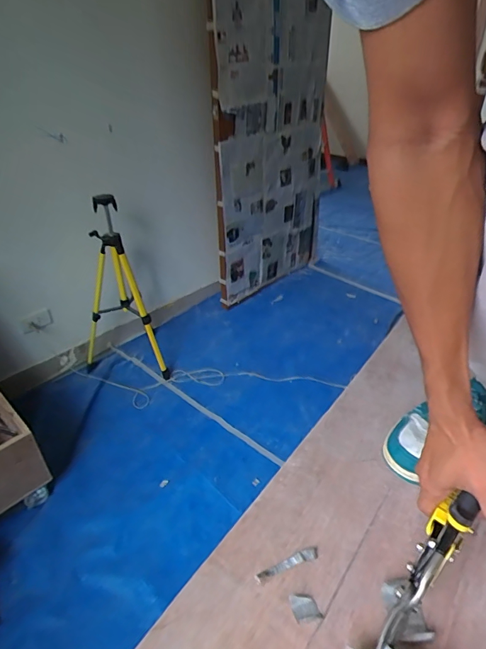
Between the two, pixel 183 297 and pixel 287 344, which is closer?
pixel 287 344

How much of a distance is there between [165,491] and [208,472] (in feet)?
0.531

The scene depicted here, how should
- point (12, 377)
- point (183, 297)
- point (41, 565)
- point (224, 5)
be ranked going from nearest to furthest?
point (41, 565), point (224, 5), point (12, 377), point (183, 297)

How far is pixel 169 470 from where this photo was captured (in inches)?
56.78

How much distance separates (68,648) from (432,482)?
1.060m

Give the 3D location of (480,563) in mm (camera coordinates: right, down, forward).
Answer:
(265, 267, 446)

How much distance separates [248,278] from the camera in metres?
2.428

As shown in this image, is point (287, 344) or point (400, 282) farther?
point (287, 344)

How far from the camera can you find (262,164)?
209.9cm

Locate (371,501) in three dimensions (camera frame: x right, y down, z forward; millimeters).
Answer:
(167, 229, 518)

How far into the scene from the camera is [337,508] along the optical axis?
51.1cm

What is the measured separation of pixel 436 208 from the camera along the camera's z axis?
31.1 centimetres

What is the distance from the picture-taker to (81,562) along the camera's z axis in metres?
1.181

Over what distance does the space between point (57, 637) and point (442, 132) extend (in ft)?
4.365

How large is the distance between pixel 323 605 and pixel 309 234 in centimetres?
257.9

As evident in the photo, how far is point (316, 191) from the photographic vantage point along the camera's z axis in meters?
2.609

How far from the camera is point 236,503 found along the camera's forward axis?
1.323 meters

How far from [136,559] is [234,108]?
1779mm

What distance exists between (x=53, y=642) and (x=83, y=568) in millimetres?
189

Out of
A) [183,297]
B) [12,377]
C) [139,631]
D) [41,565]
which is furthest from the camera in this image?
[183,297]

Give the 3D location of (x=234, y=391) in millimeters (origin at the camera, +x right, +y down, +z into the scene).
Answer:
(-38, 302, 1798)

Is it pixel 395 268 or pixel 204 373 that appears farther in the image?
pixel 204 373

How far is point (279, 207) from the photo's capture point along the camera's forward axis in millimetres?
2370
